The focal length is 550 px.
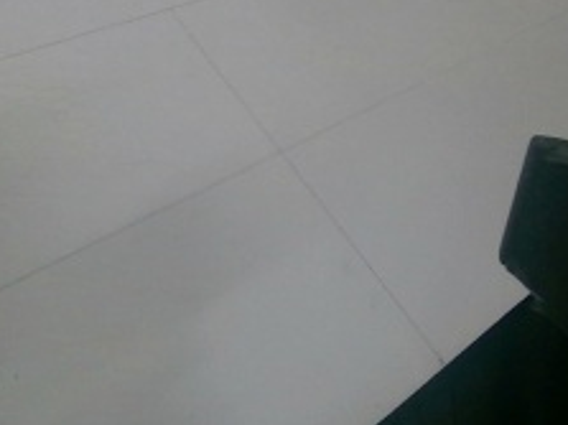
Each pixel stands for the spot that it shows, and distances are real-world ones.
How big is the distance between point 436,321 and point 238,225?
8.9 cm

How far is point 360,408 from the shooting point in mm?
206

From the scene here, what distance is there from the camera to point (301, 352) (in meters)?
0.208

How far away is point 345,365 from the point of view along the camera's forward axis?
212mm

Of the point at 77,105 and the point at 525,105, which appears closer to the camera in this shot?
the point at 77,105

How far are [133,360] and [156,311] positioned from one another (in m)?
0.019

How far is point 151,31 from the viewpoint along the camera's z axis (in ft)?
0.834

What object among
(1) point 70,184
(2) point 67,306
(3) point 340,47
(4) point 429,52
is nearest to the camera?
(2) point 67,306

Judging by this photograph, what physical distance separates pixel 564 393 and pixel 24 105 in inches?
9.70

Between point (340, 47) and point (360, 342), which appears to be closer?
point (360, 342)

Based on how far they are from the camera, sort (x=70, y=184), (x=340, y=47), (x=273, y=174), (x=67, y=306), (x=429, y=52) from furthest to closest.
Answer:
(x=429, y=52), (x=340, y=47), (x=273, y=174), (x=70, y=184), (x=67, y=306)

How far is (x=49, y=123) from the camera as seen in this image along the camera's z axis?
213 mm

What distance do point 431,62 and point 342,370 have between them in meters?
0.181

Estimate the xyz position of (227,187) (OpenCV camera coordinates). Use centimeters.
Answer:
(-2.4, -1.1, 22.9)

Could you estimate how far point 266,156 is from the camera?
0.799 feet

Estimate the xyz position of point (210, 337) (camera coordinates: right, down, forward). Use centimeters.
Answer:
(-2.7, 4.5, 19.7)

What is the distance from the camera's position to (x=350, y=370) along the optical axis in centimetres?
21.2

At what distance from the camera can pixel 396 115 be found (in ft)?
0.930

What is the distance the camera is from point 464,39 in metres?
0.331

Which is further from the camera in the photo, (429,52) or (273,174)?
(429,52)

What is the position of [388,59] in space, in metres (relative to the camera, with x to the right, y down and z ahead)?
(0.053, -0.080, 0.301)

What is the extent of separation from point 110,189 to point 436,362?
0.471 feet

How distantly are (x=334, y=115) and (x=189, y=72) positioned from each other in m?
0.071
